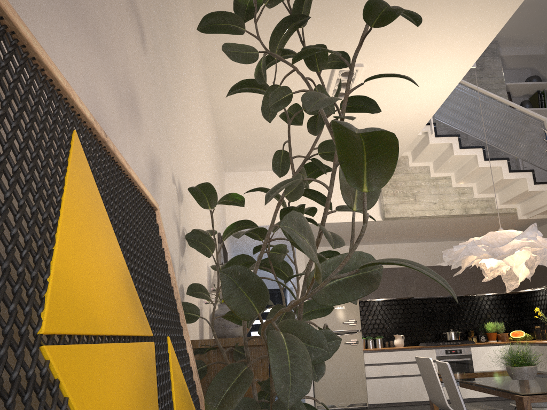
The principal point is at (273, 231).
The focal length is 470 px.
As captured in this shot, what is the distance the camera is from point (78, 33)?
1062 mm

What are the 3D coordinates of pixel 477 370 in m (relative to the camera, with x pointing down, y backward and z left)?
(2.25, -7.64, -3.30)

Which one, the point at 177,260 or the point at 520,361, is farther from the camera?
the point at 520,361

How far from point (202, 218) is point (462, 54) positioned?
2.77 meters

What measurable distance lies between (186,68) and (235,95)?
1840 millimetres

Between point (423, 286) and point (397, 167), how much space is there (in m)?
2.45

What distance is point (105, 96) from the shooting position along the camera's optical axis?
1.24 m

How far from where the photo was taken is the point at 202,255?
344 cm

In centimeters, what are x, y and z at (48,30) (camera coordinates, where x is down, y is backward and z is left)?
(-38, -90, 43)

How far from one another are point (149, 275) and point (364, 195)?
0.53 m

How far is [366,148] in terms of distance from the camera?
3.06 feet

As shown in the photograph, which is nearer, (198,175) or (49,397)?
(49,397)

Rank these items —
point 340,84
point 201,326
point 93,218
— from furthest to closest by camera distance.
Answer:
point 201,326
point 340,84
point 93,218

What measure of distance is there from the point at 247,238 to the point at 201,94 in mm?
3876

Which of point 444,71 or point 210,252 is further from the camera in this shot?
point 444,71

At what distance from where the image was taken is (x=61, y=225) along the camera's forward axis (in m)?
0.60

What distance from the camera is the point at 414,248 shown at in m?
8.68

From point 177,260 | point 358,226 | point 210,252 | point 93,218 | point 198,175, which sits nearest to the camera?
point 93,218

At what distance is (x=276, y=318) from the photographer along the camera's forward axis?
117cm

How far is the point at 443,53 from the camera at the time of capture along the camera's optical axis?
166 inches

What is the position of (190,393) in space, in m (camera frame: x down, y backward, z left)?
(0.44, -1.27, 0.22)

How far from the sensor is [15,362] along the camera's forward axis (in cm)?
72

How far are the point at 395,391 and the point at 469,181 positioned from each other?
3.47m
